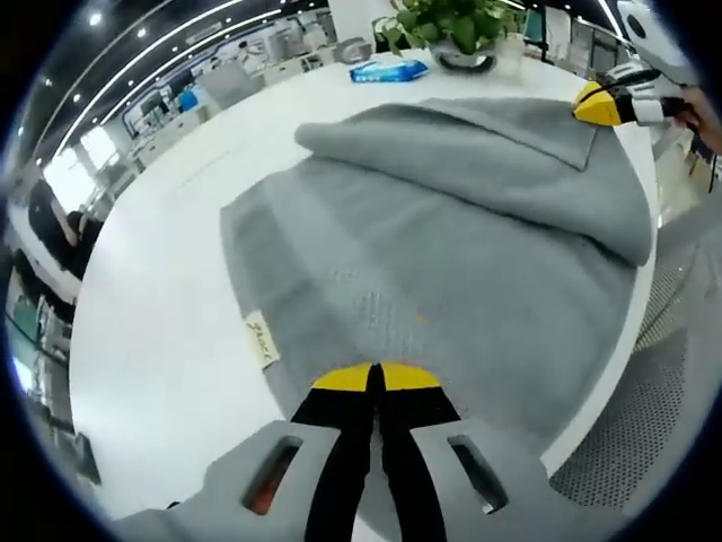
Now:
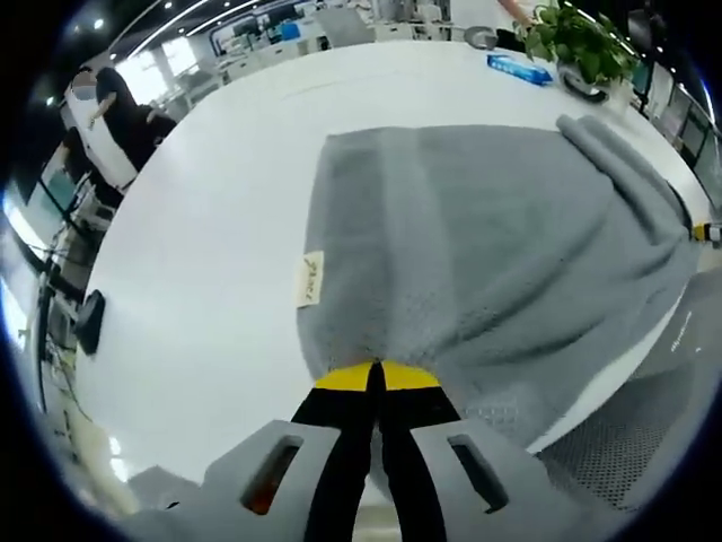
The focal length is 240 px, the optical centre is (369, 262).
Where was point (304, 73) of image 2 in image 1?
[177, 165]
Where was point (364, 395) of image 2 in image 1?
on the gripper
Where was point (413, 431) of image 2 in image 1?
on the gripper
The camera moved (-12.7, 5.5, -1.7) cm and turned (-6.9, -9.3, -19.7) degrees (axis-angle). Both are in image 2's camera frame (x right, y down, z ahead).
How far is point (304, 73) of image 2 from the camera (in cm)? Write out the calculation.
Match in image 1: (177, 165)
Lens distortion: too large to triangulate
Depth ≈ 46.1 cm
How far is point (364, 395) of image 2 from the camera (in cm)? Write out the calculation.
Match in image 1: it moves with the camera, so can't triangulate
Depth ≈ 7.9 cm
